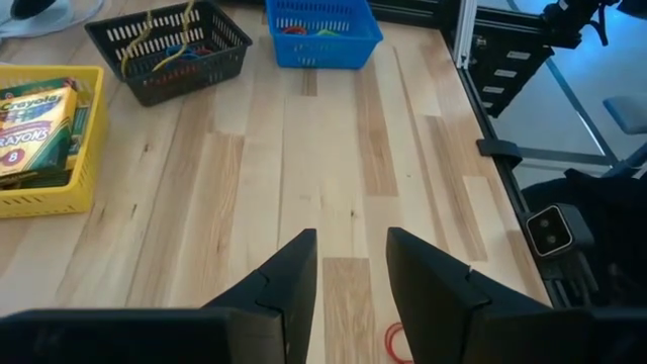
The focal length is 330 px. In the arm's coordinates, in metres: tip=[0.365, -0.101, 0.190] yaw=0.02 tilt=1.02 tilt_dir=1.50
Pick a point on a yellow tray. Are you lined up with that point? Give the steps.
Yellow tray: at (68, 198)
Where the gripper would land if lowered straight down: (303, 358)
Offset right in the picture: about -0.205 m
Offset up in the picture: about 0.103 m
Picture right, in the arm's axes = (cos(yaw), sin(yaw)) = (cos(0.02), sin(0.02)) = (1.000, 0.020)
Picture up, in the arm's axes = (-sin(yaw), cos(yaw)) = (-0.020, 1.000)
Move = offset right * picture right + offset up * picture up = -0.205 * (1.000, 0.020) + 0.103 * (-0.020, 1.000) = (-0.207, 0.099) m
Target = tip + move = (0.365, -0.101) + (-0.207, 0.099) = (0.158, -0.002) m
Length of the move = sqrt((-0.207)^2 + 0.099^2) = 0.229 m
Lined up (within 0.02 m)? 0.229 >= 0.02, so no
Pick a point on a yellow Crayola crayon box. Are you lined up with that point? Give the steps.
Yellow Crayola crayon box: at (36, 115)
Where the gripper would land if lowered straight down: (303, 358)
Offset right in the picture: about -0.260 m
Offset up in the picture: about 0.181 m
Picture right, in the arm's axes = (cos(yaw), sin(yaw)) = (cos(0.02), sin(0.02)) = (1.000, 0.020)
Picture up, in the arm's axes = (-sin(yaw), cos(yaw)) = (-0.020, 1.000)
Move = offset right * picture right + offset up * picture up = -0.260 * (1.000, 0.020) + 0.181 * (-0.020, 1.000) = (-0.264, 0.176) m
Target = tip + move = (0.365, -0.101) + (-0.264, 0.176) = (0.101, 0.075) m
Length of the move = sqrt((-0.264)^2 + 0.176^2) = 0.317 m
Lined up (within 0.02 m)? 0.317 >= 0.02, so no
